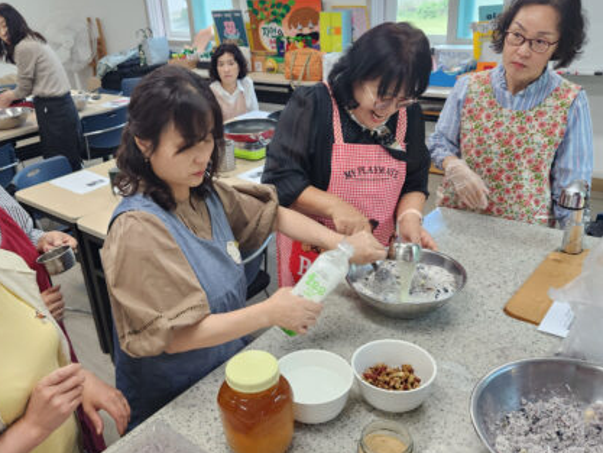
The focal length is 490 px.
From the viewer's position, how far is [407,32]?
4.82ft

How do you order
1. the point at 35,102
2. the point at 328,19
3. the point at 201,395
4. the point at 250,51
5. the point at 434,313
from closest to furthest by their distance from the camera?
the point at 201,395, the point at 434,313, the point at 35,102, the point at 328,19, the point at 250,51

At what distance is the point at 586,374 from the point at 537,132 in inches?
42.4

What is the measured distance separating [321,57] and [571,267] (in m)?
4.06

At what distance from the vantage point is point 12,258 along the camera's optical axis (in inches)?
46.4

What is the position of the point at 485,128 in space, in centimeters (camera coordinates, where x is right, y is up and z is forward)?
(70, 38, 195)

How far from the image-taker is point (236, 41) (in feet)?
20.1

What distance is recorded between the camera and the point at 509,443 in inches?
36.9

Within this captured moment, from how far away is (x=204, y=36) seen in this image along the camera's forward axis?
6.52 meters

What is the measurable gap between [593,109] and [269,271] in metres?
3.00

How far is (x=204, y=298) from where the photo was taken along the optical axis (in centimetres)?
102

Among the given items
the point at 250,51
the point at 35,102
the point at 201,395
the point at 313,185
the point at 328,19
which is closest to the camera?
the point at 201,395

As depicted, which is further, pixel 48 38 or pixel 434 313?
pixel 48 38

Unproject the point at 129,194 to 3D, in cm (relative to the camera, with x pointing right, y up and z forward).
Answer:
(-39, 7, 109)

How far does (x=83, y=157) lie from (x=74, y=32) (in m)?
4.39

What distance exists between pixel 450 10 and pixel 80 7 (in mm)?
5809

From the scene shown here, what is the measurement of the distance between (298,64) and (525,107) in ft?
12.0

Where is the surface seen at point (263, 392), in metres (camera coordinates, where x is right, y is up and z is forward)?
(-0.07, -0.29, 0.86)

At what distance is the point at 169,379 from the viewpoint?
1.18 meters

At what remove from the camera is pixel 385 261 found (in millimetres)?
1486

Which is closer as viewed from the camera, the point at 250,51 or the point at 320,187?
the point at 320,187

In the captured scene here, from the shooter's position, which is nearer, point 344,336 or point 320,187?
point 344,336

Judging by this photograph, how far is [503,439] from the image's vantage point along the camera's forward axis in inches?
37.0
